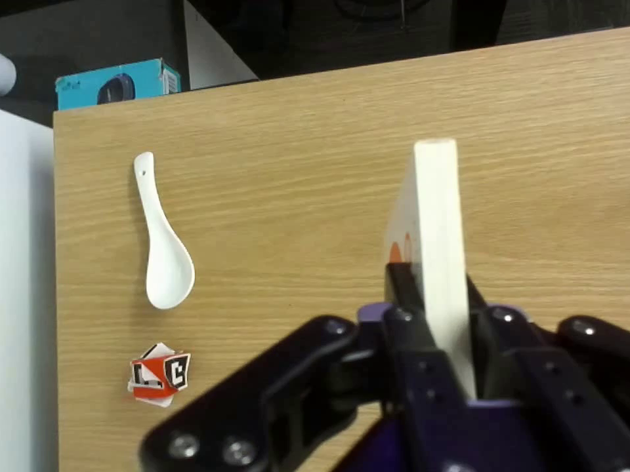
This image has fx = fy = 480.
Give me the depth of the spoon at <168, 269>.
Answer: 41.1 cm
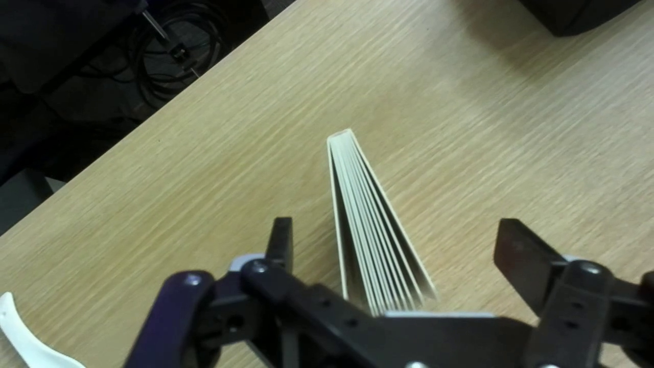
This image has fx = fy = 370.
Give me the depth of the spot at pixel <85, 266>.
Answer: 30.2 cm
